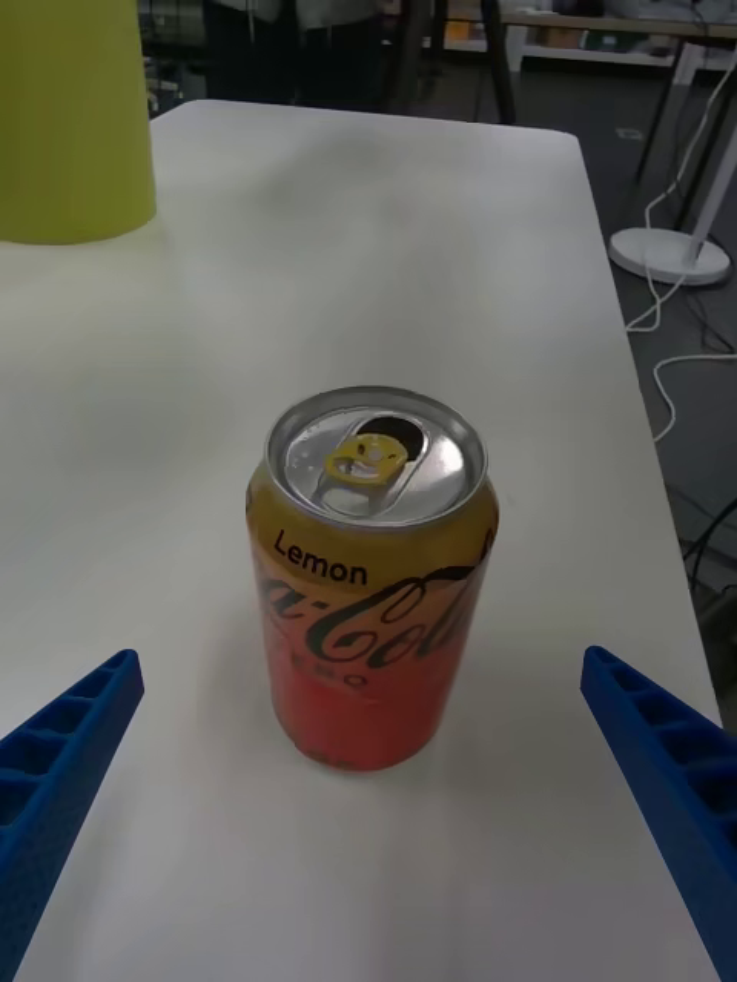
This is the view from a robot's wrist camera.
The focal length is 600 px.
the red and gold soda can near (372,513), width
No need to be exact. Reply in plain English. Best guess: 6 centimeters.
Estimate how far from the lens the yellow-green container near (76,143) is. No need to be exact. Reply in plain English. Around 49 centimeters.
